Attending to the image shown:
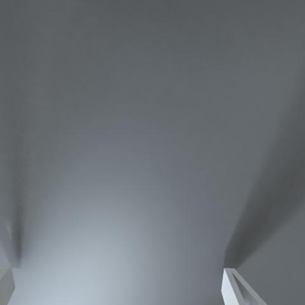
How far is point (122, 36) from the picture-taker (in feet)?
0.277

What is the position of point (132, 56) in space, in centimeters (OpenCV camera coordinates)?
(-0.6, -2.8, 8.6)

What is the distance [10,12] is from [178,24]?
4.8cm

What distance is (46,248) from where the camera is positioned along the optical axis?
0.110m

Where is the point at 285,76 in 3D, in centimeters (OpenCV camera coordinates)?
(4.0, -2.3, 8.9)

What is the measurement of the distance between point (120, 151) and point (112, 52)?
31 mm

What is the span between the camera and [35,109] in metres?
0.092

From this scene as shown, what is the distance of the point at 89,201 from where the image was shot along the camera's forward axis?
4.06 inches

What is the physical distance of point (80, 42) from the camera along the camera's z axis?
0.278 feet

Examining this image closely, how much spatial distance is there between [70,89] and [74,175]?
2.9cm

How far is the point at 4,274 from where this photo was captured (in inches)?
3.99

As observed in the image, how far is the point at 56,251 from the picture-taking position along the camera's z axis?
0.111m

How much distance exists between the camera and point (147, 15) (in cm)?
8.3

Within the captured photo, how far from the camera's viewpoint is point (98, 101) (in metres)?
0.091

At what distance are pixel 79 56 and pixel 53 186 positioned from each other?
0.045 meters

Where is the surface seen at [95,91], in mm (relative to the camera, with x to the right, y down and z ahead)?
(-18, -19, 90)

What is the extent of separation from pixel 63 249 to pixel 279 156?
8.5 cm
